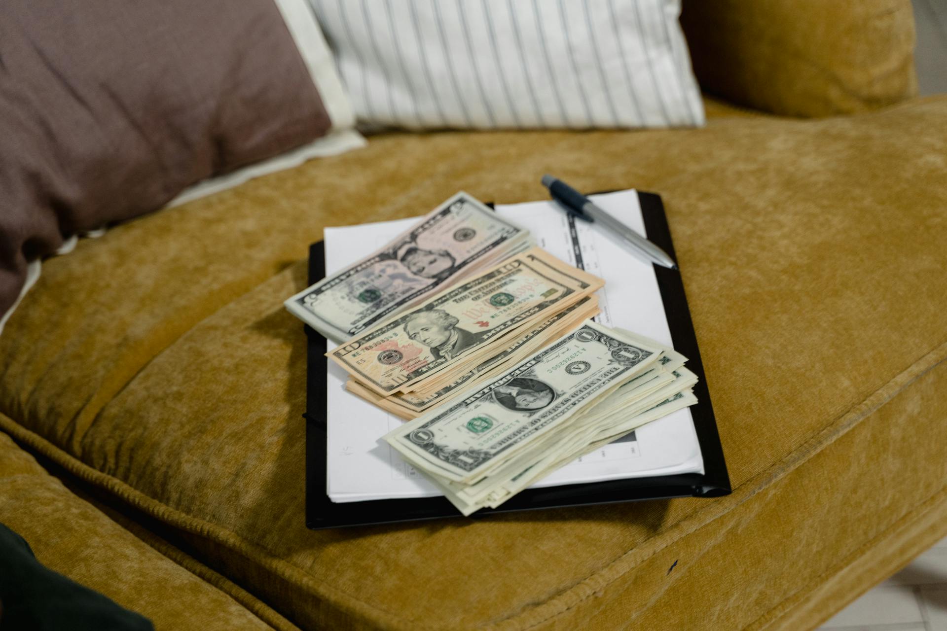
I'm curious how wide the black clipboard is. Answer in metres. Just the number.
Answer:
0.234
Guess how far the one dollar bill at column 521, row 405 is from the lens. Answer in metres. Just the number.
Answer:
0.753
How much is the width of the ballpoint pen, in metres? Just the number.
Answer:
0.009
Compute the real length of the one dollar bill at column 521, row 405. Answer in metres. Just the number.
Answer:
0.159
